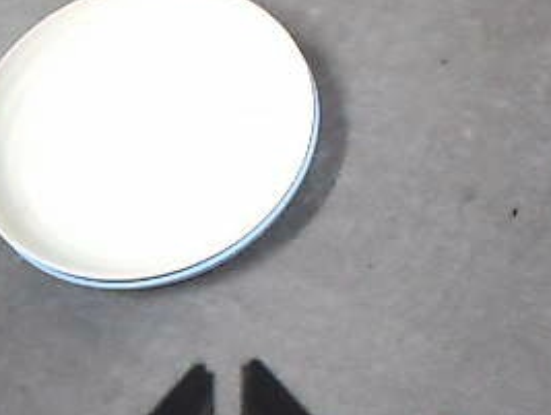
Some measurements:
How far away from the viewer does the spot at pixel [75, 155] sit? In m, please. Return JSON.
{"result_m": 0.547}
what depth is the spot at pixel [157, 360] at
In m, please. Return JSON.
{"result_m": 0.482}
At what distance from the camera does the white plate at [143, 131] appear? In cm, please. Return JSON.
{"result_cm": 54.6}
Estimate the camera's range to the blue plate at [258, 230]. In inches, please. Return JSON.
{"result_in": 19.2}
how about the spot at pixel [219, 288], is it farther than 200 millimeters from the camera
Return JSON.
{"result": true}
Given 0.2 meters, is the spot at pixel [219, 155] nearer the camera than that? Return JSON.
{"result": false}
